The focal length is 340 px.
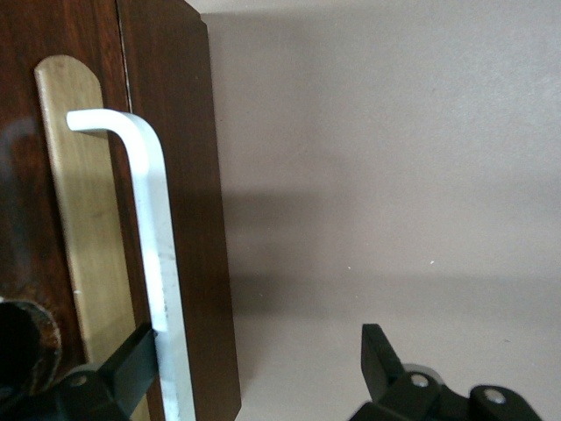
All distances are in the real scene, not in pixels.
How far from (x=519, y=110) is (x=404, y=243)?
0.384 ft

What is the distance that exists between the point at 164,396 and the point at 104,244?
7.0 cm

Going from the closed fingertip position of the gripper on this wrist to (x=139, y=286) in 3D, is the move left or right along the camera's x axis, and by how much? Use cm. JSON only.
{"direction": "left", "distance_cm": 6.1}

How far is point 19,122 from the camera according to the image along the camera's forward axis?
0.115m

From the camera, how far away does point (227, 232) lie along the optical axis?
29.2cm

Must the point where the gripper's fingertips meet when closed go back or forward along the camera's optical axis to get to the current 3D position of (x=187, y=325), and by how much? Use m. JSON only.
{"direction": "forward", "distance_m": 0.055}

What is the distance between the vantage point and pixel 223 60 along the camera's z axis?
26.6 centimetres

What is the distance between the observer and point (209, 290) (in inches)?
10.04

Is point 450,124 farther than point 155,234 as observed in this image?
Yes

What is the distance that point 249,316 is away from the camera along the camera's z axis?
0.302 m

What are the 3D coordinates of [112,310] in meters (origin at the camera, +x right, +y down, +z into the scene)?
(-0.076, 0.043, 0.151)

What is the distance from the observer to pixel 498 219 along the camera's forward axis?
23.8cm

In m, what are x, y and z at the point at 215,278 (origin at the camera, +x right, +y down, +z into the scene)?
(-0.053, 0.050, 0.267)

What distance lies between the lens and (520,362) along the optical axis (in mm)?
252

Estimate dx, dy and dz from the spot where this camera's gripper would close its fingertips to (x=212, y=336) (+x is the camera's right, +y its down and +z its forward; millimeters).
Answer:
(-44, 31, 95)

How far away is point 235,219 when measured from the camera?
28.8 cm

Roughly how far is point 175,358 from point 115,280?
45 millimetres

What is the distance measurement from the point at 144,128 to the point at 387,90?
7.03 inches

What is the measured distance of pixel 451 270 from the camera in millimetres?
252

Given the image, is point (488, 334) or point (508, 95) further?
point (488, 334)

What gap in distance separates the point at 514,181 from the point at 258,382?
26.7 cm

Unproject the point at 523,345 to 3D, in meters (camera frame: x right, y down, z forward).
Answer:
(0.178, 0.097, 0.249)

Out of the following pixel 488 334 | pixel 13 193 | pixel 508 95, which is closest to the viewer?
pixel 13 193

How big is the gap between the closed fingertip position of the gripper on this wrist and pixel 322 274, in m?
0.122

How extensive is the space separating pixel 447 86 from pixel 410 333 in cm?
18.7

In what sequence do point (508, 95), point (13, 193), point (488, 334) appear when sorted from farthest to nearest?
point (488, 334) > point (508, 95) > point (13, 193)
